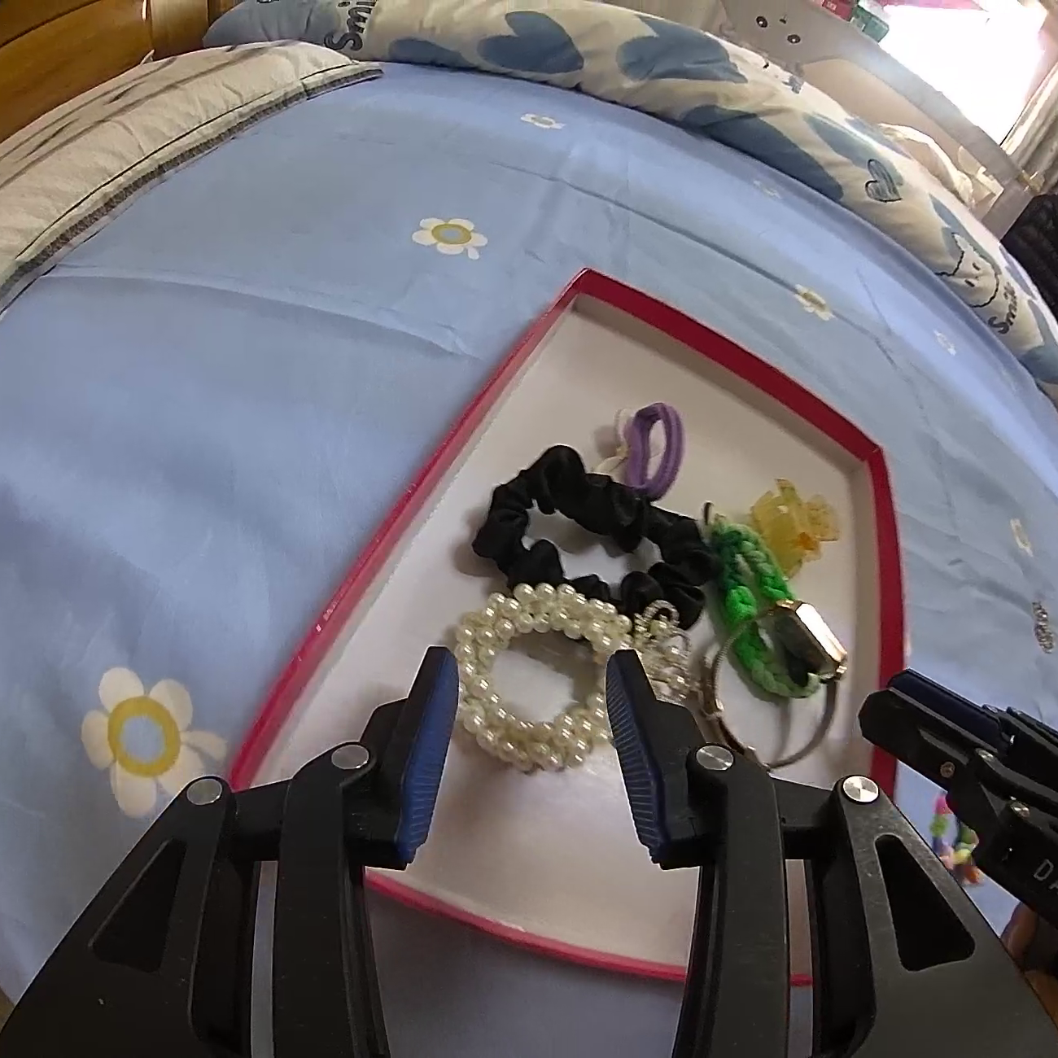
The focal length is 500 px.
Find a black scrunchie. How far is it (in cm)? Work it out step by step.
Location: (556, 483)
Edges: (492, 497), (702, 586)
Apparent size = √((702 - 492)² + (586 - 497)²) = 228 px
Actual size ≈ 8.2 cm
Depth = focal length × actual size / apparent size = 500 × 8.2 / 228 = 18.0 cm
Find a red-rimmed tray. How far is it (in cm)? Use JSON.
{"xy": [538, 861], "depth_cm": 13.0}
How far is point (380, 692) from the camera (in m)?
0.144
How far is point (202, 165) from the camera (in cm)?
26.5
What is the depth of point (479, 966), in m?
0.106
